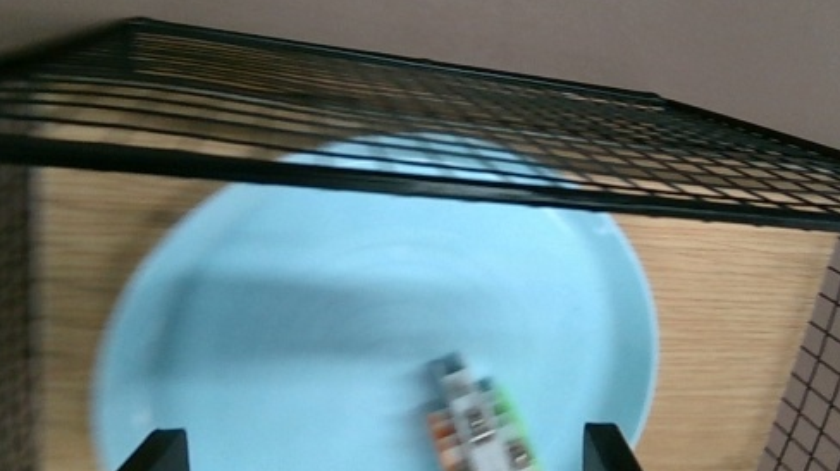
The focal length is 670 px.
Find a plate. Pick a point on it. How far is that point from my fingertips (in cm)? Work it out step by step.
Where the fingertips would meet: at (390, 441), depth ≈ 16.4 cm
Plate: at (283, 320), depth ≈ 22.4 cm
Forward = object depth - fingertip depth = 22.4 - 16.4 = 6.0 cm
Right of the fingertips ≈ -4.0 cm
Down from the fingertips ≈ -1.8 cm
Distance = √(forward² + right² + down²) = √(6.0² + (-4.0)² + (-1.8)²) = 7.4 cm
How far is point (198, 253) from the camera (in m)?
0.204
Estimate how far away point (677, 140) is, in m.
0.271
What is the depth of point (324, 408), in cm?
23.8
